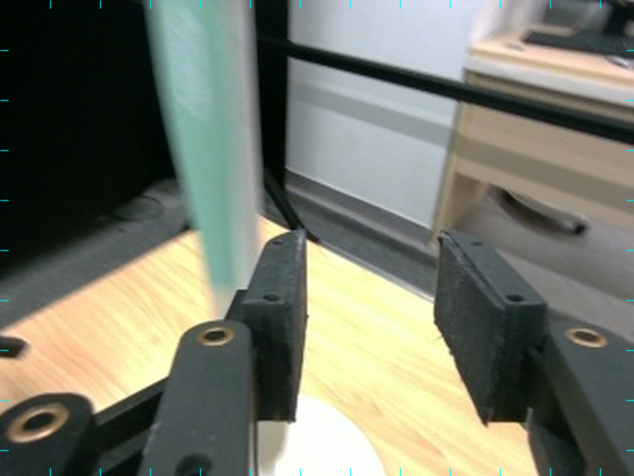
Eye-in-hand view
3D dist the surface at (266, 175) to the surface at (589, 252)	1.37 metres
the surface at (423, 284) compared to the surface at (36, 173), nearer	the surface at (36, 173)
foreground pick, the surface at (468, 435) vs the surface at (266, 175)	the surface at (468, 435)
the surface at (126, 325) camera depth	0.54 metres
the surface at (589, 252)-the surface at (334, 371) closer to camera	the surface at (334, 371)
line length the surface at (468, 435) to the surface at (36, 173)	1.43 metres
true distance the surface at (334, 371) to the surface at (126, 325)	0.27 metres
